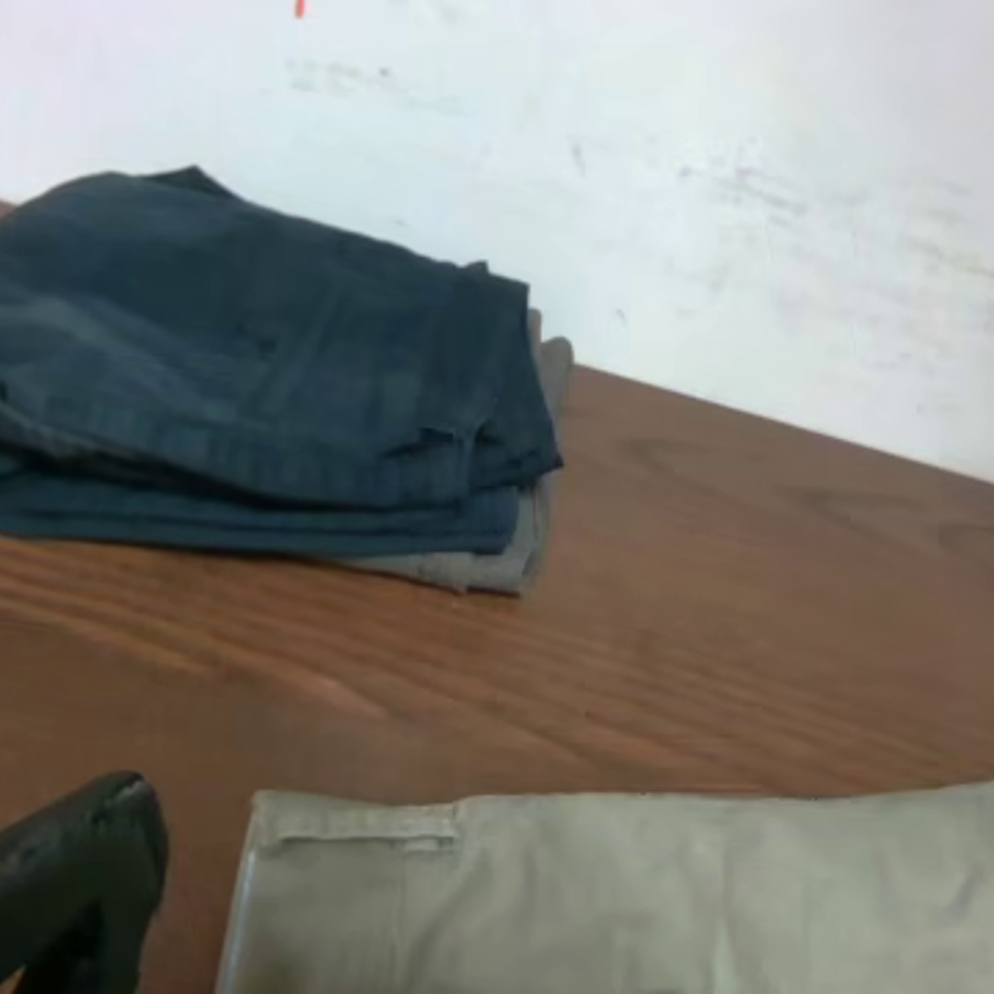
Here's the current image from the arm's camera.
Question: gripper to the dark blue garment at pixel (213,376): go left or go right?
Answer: Left

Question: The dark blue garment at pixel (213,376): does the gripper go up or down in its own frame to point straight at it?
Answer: Down

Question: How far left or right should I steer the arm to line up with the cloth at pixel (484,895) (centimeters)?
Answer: 3.2 centimeters left

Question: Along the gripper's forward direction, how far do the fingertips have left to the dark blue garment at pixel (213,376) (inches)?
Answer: 11.6 inches

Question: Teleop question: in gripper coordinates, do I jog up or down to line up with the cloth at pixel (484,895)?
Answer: Down

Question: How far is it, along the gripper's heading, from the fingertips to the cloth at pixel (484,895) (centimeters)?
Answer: 11.7 centimeters

